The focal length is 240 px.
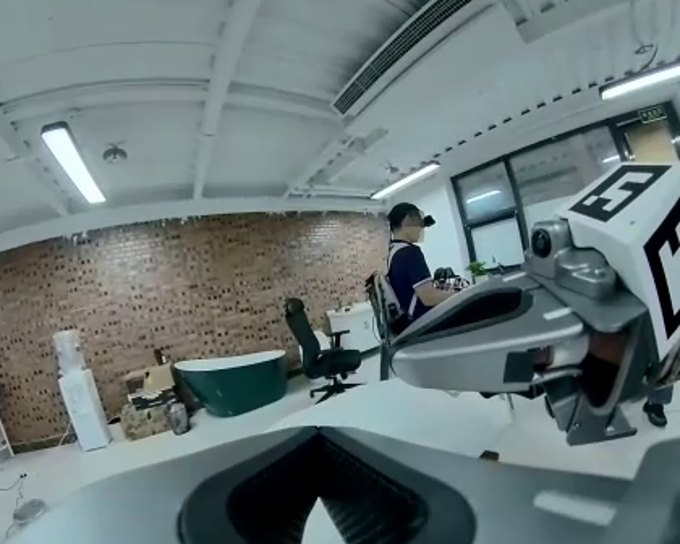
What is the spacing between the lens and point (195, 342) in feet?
9.014

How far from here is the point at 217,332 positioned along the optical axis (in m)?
2.963

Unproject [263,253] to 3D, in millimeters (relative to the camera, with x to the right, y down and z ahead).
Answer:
(-1205, -313, 3765)

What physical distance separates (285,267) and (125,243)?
238.7 centimetres

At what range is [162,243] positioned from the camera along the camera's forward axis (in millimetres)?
2917

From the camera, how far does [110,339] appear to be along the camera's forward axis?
84.86 inches

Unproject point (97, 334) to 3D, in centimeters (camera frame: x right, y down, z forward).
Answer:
(-290.0, 64.9, 208.1)

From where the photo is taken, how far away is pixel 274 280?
3.717 metres

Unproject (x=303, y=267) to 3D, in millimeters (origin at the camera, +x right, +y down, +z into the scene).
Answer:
(-611, -76, 4114)

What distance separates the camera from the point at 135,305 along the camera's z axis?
2.463 meters

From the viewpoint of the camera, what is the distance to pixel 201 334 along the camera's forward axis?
2834 mm

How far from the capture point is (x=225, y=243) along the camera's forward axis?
346.2 centimetres

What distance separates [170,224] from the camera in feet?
10.050
